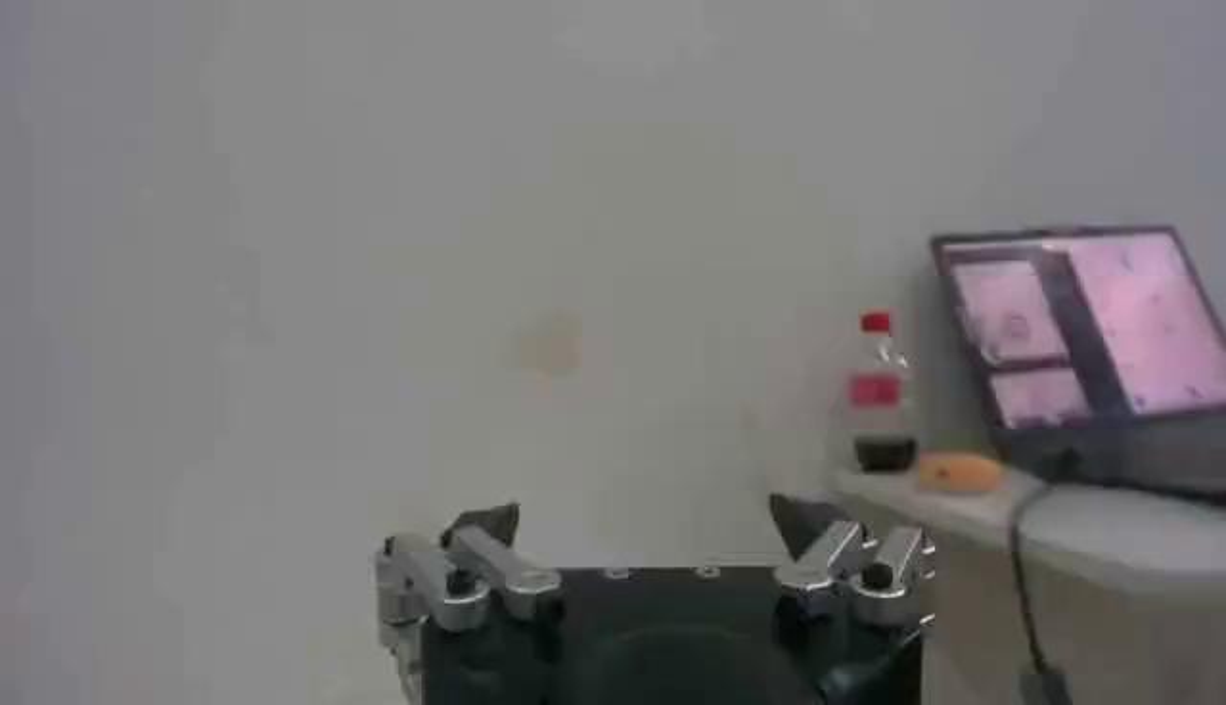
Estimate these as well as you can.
Length of the bottle in m?
Answer:
0.166
Give me the depth of the bottle. Report lengths in m.
Answer:
0.647
Width of the bottle please. Report lengths in m.
Answer:
0.060
